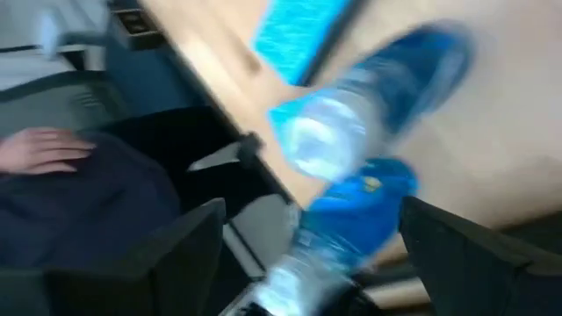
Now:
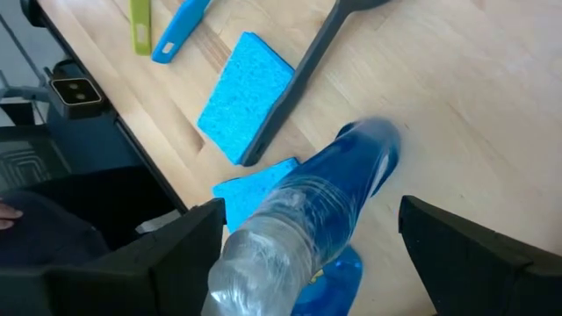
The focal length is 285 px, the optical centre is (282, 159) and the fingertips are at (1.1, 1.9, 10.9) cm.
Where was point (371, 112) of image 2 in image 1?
[443, 16]
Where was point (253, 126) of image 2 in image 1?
[310, 44]
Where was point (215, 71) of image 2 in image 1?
out of view
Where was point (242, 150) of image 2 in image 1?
[300, 70]
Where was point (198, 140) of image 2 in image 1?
[253, 64]
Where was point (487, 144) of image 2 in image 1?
out of view
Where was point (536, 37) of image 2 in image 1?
out of view
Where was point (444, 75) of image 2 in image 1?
out of view
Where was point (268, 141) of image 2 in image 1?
[325, 59]
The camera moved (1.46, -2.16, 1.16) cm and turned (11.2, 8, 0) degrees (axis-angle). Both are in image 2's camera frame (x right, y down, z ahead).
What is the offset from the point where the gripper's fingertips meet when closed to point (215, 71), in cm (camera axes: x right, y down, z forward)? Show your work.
In image 1: out of view, so can't triangulate
Estimated depth ≈ 26.5 cm
Right of the camera = (x − centre x) × depth ÷ focal length = (215 − 282) × 26.5 ÷ 285 = -6.2 cm
Down from the camera = (y − centre y) × depth ÷ focal length = (71 − 159) × 26.5 ÷ 285 = -8.2 cm
From the fingertips = (right, down, depth) − fingertips = (-6.2, -8.2, 26.5) − (1.1, 1.9, 10.9) = (-7.3, -10.1, 15.6) cm
If I closed now, would that point be between the fingertips? no
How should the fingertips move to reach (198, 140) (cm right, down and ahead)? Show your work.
In image 1: (253, 64)
Lens distortion: small
Corrected for the turn = (253, 64) rotated by (-11.2, -8, 0) degrees = (214, 121)
Parallax in y = 121 − 140 = -19 px
Pixels from centre = 121 − 159 = -38 px
Depth = (focal length × move down − pixels from centre × move ahead) ÷ parallax = (285 × (-2.16) − (-38) × 1.16) ÷ (-19) = (-615.6 − (-44.08)) ÷ (-19) = -571.52 ÷ (-19) = 30.1 cm
Right of the camera = (x − centre x) × depth ÷ focal length = (198 − 282) × 30.1 ÷ 285 = -8.9 cm
Down from the camera = (y − centre y) × depth ÷ focal length = (140 − 159) × 30.1 ÷ 285 = -2.0 cm
From the fingertips = (right, down, depth) − fingertips = (-8.9, -2.0, 30.1) − (1.1, 1.9, 10.9) = (-10.0, -3.9, 19.2) cm
If I closed now, would that point be between the fingertips? no
